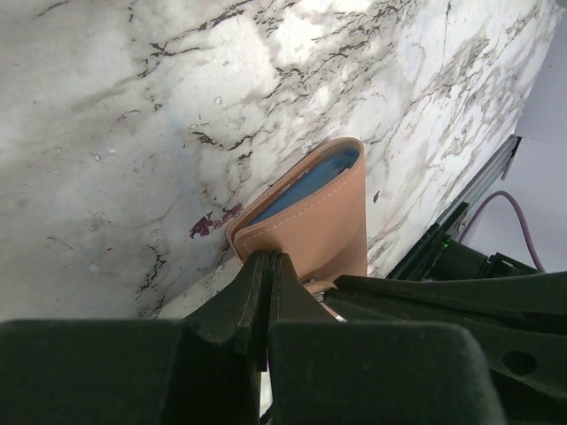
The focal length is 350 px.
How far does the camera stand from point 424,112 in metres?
0.247

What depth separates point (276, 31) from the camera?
11.7cm

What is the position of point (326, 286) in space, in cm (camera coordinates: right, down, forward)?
(1.9, 3.4, 16.8)

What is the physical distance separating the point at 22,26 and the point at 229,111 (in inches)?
2.32

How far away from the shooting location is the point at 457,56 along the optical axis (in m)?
0.247

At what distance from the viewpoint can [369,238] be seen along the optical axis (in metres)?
0.277

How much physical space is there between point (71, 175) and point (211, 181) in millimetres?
46

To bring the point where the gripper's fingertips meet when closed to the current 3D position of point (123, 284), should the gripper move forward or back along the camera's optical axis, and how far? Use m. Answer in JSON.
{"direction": "back", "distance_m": 0.034}

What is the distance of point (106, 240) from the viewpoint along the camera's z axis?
104mm

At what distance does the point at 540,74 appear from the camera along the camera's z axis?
531 mm

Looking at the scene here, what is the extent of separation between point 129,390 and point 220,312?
2.11 inches

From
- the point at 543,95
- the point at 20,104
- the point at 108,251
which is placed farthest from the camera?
the point at 543,95

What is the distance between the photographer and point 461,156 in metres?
0.387

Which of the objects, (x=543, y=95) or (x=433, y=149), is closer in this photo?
(x=433, y=149)

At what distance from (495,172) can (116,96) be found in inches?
26.11

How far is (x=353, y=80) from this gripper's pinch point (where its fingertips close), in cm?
9.3

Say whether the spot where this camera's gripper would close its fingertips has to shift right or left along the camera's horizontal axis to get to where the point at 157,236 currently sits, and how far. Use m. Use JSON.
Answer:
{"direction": "left", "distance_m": 0.037}

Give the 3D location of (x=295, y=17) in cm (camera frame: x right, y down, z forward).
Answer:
(0.3, -7.0, 12.0)

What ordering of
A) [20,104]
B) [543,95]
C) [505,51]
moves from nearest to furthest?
1. [20,104]
2. [505,51]
3. [543,95]

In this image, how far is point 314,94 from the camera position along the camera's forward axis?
0.146 meters

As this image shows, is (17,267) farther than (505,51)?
No

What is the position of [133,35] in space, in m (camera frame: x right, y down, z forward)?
(-0.038, -0.045, 0.085)

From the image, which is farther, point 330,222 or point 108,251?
point 330,222

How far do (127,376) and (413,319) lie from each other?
12.9cm

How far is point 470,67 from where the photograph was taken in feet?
0.916

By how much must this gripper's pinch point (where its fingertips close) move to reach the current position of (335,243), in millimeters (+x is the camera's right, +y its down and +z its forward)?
(30, -6, 18)

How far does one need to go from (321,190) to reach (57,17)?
100 millimetres
